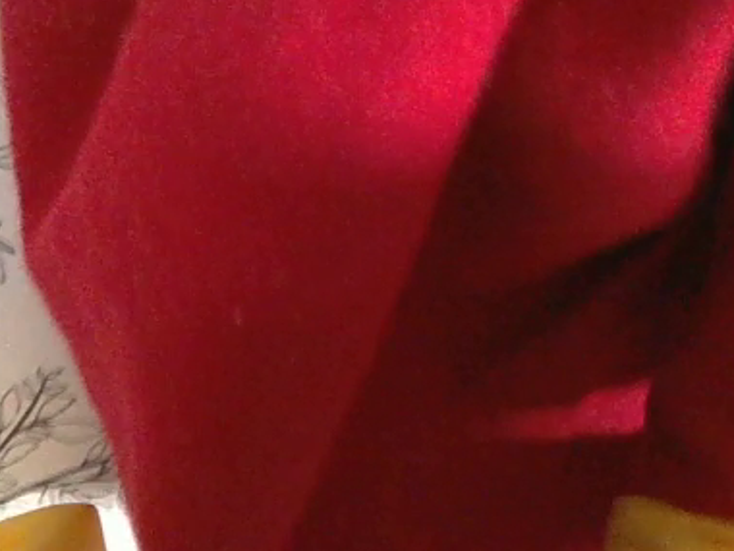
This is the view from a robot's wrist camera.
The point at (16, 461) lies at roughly 10.3 cm from the camera.
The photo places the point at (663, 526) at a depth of 8.2 cm.
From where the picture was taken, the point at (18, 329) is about 10.0 cm away.
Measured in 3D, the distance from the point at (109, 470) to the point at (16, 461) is 1.3 cm.
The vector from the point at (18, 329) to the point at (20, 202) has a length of 1.8 cm.
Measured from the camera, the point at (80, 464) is 10.5 cm away.
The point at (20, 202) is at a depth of 9.4 cm.
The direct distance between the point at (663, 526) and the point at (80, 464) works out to 7.6 cm.
